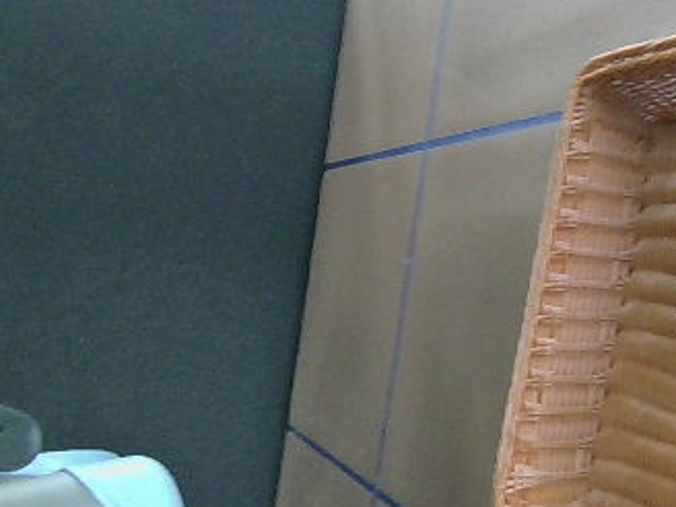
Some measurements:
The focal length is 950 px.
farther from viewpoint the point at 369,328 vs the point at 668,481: The point at 369,328.
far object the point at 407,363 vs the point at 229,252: The point at 229,252.
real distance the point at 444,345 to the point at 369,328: 23.2 centimeters.
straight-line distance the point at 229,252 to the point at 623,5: 82.0 centimeters.
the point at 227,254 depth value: 143.8 centimeters.
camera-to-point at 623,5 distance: 73.9 centimeters.
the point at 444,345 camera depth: 96.0 centimeters.
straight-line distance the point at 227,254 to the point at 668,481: 94.5 centimeters.
